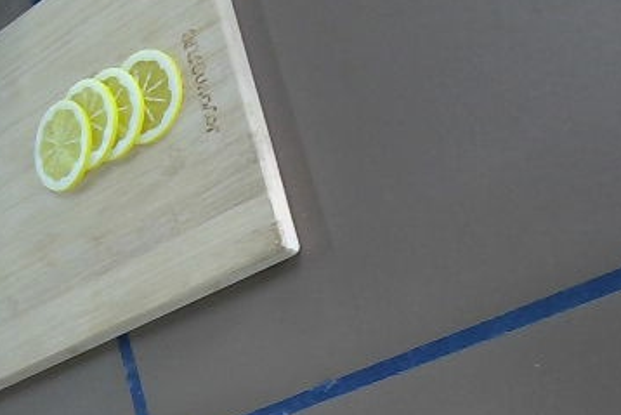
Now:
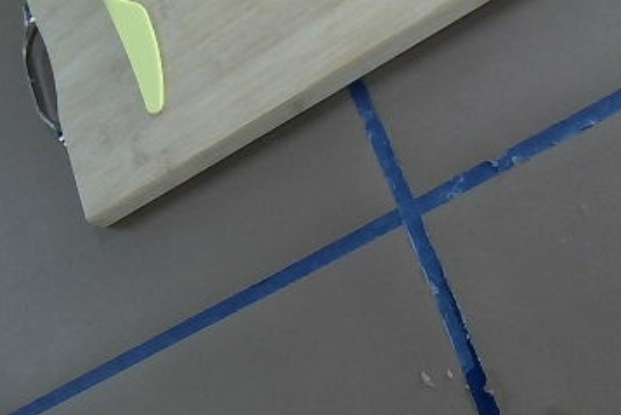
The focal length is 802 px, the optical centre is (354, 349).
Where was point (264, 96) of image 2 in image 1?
[47, 341]
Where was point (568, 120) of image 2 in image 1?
[268, 408]
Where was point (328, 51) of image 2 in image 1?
[94, 313]
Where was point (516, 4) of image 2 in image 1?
[239, 295]
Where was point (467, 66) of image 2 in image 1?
[202, 342]
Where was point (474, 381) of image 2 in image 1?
out of view
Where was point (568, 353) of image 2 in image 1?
out of view
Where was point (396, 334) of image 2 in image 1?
out of view
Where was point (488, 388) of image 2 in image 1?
out of view
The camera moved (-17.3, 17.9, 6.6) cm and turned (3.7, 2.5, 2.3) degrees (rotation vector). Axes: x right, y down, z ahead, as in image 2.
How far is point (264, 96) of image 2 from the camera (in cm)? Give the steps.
Match in image 1: (47, 341)
Lens distortion: small
With the camera's turn undone = (47, 341) rotated by (-3.7, -2.5, -2.3) degrees = (6, 406)
Disparity in y = 406 - 96 = 310 px
Pixels from centre = 406 - 349 = 57 px
Depth = (focal length * move down - pixels from centre * move ahead) / disparity = (802 * 17.9 - 57 * 6.6) / 310 = (14355.8 - 376.2) / 310 = 13979.6 / 310 = 45.1 cm
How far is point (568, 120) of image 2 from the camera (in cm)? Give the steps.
Match in image 1: (268, 408)
Lens distortion: small
With the camera's turn undone = (268, 408) rotated by (-3.7, -2.5, -2.3) degrees = (235, 465)
Disparity in y = 465 - 120 = 345 px
Pixels from centre = 465 - 349 = 116 px
Depth = (focal length * move down - pixels from centre * move ahead) / disparity = (802 * 17.9 - 116 * 6.6) / 345 = (14355.8 - 765.6) / 345 = 13590.2 / 345 = 39.4 cm
